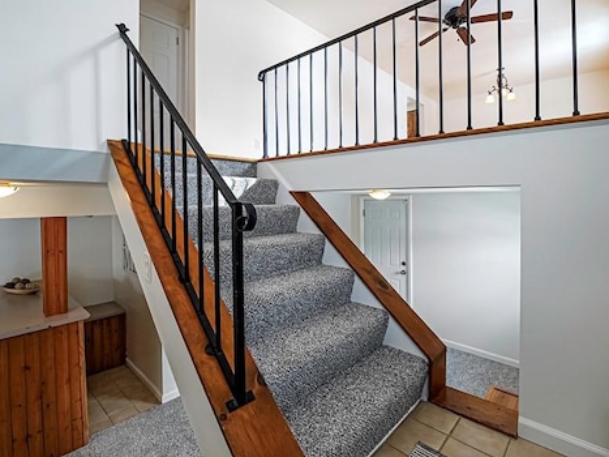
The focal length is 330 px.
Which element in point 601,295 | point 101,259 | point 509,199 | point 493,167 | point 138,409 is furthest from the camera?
point 101,259

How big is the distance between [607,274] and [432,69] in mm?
5009

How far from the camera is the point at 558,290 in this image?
135 cm

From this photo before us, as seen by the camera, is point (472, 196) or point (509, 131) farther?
point (472, 196)

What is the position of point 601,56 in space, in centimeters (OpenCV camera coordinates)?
(437, -251, 451)

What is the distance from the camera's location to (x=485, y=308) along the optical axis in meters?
4.01

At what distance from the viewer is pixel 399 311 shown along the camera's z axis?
197 cm

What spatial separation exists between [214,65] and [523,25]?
3.64m

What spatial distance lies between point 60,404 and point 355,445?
2394 millimetres

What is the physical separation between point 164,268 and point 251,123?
2542 millimetres

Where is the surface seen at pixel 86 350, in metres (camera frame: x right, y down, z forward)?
(-2.40, 1.36, 3.84)

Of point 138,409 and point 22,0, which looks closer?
point 22,0

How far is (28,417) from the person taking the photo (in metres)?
2.44

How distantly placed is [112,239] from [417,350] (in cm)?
427

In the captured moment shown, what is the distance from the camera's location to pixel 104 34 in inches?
83.0

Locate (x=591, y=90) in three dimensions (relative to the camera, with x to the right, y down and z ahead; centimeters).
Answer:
(479, -229, 513)

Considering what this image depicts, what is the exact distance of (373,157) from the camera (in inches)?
78.7

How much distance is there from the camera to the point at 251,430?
1.12 metres

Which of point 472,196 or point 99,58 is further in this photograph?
point 472,196

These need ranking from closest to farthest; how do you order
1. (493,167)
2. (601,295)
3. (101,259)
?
(601,295), (493,167), (101,259)

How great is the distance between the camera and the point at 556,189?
1.34 metres

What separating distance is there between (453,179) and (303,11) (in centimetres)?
332

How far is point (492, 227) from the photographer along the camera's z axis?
12.8 feet
